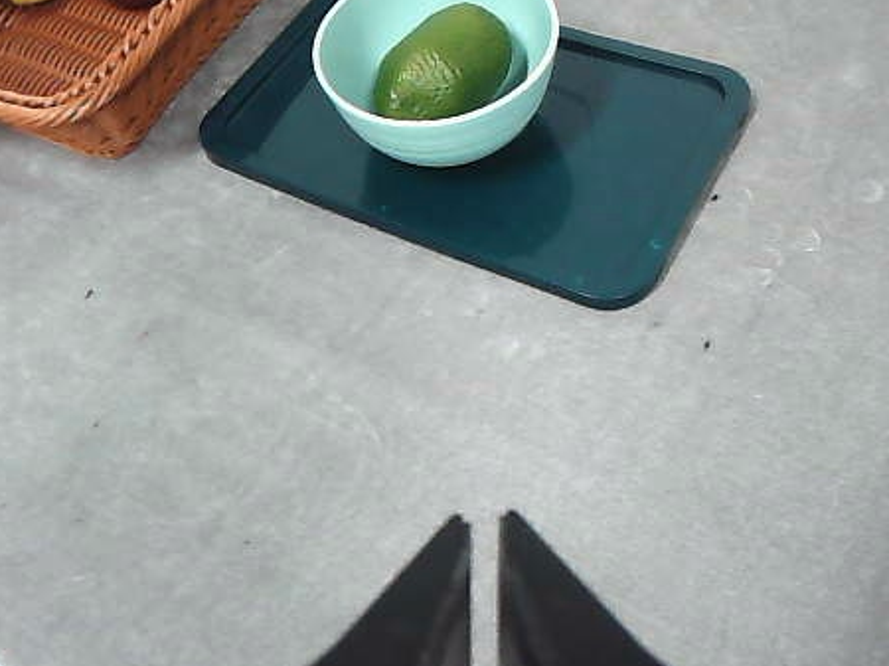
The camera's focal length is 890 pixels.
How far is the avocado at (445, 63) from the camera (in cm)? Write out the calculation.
Physical size ≈ 7.4 cm
Edges: (375, 92), (510, 38)
Apparent size = √((510 - 375)² + (92 - 38)²) = 145 px
Depth = focal length · physical size / apparent size = 890 · 7.4 / 145 = 45.4 cm
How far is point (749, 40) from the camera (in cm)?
49.0
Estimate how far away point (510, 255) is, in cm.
42.5
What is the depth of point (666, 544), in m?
0.345
